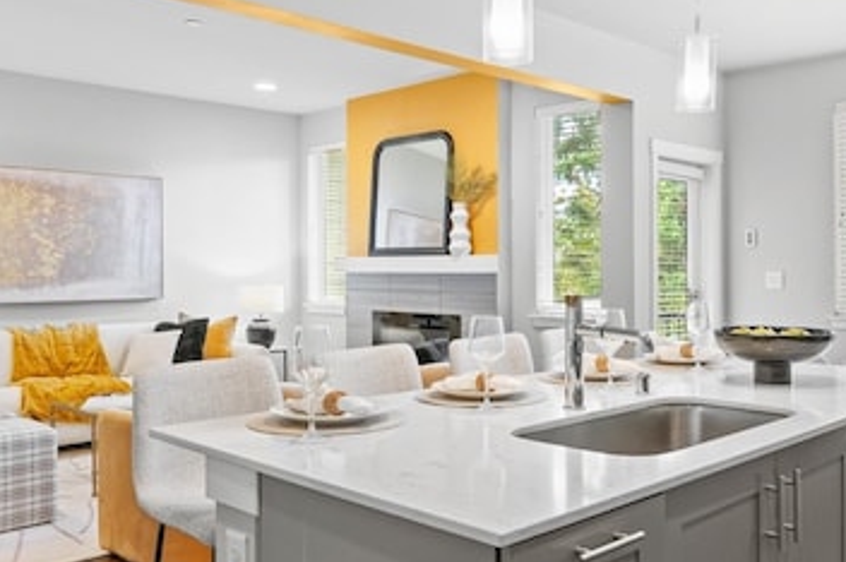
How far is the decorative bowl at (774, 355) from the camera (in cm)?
260.4
